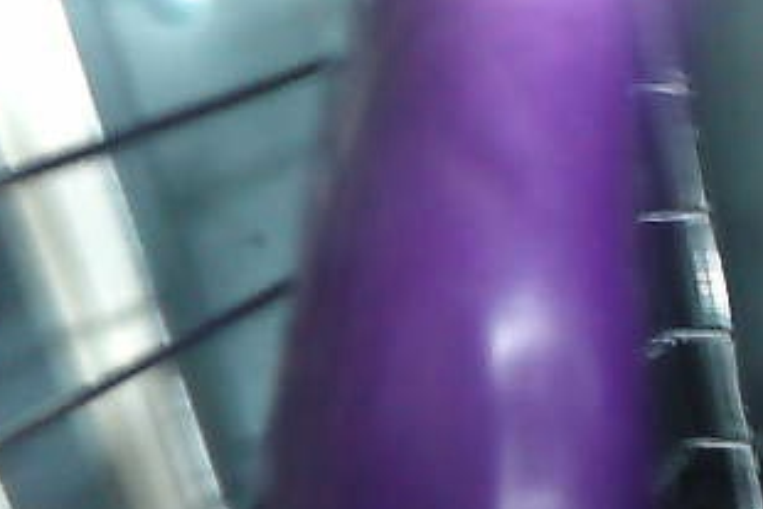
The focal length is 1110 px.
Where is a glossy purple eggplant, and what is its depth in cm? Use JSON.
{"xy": [473, 414], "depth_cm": 9.3}
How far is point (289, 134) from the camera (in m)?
0.235
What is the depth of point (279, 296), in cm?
23.3
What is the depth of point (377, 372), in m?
0.095
